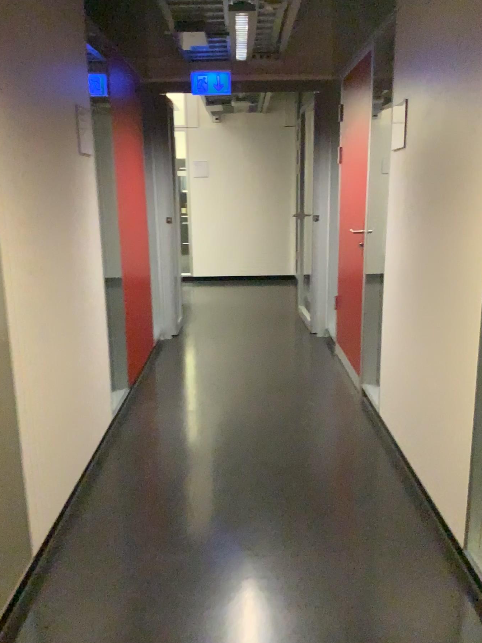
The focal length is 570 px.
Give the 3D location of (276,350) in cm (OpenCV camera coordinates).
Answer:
(30, 24, 483)

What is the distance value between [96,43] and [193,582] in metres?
2.64

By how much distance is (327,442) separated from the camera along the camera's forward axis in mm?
3051

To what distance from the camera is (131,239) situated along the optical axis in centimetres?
383

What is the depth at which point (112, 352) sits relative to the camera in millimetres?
3402

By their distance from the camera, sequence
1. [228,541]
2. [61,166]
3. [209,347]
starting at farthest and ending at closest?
[209,347] → [61,166] → [228,541]

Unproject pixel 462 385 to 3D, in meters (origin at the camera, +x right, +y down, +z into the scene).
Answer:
(0.74, 0.21, 1.91)

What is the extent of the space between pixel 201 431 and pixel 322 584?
4.58 ft

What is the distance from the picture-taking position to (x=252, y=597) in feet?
6.23

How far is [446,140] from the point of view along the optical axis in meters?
2.04

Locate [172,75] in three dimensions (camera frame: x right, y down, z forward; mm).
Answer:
(-571, -2032, 4703)

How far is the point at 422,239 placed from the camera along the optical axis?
2353 millimetres

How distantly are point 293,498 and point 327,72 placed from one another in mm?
3552

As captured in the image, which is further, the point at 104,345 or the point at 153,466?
the point at 104,345

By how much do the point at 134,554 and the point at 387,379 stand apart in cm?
145

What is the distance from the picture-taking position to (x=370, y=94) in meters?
3.37

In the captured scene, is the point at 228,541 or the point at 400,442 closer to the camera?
the point at 228,541

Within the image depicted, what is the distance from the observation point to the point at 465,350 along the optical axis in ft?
6.11

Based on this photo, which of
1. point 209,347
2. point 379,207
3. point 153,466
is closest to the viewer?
point 153,466

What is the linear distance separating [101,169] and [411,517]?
2372 millimetres

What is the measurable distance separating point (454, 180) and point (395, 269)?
90 centimetres

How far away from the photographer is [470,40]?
1.79 meters

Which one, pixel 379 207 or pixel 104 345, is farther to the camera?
pixel 379 207
